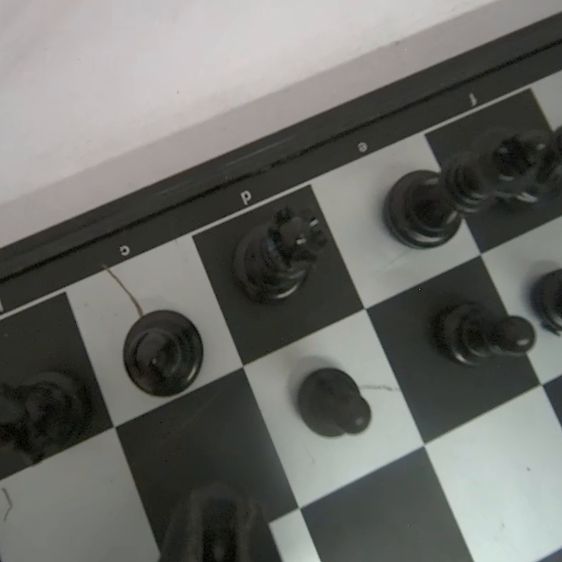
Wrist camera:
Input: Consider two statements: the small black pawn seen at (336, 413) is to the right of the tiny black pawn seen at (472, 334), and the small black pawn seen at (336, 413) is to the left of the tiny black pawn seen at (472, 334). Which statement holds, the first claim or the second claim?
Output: the second claim
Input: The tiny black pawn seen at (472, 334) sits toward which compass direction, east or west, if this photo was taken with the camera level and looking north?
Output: east
